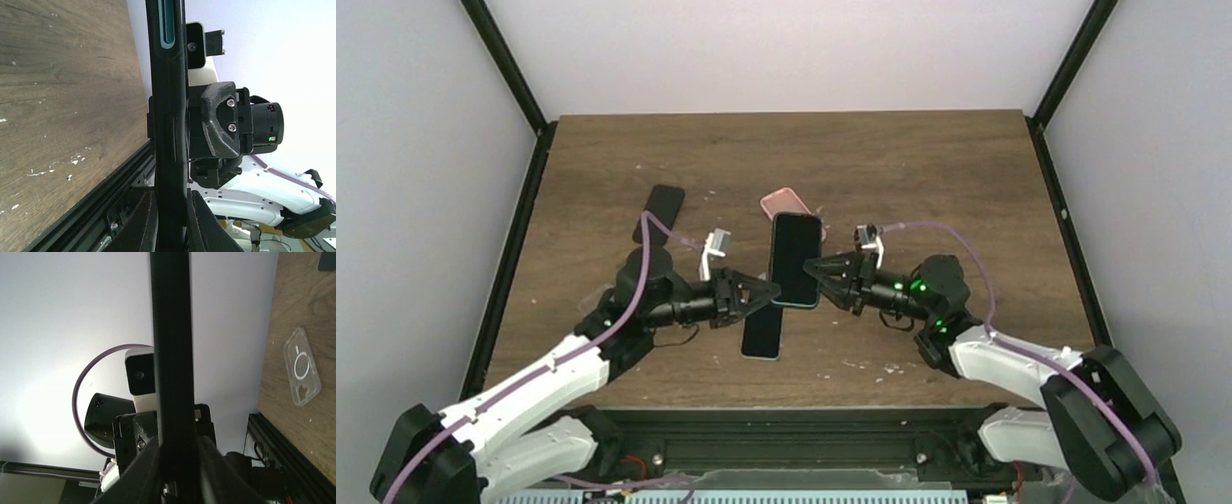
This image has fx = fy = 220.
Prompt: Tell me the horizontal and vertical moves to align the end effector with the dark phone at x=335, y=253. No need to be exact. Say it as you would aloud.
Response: Ten inches right and four inches up.

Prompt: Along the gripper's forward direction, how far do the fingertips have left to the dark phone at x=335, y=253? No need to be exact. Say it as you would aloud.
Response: Thirteen inches.

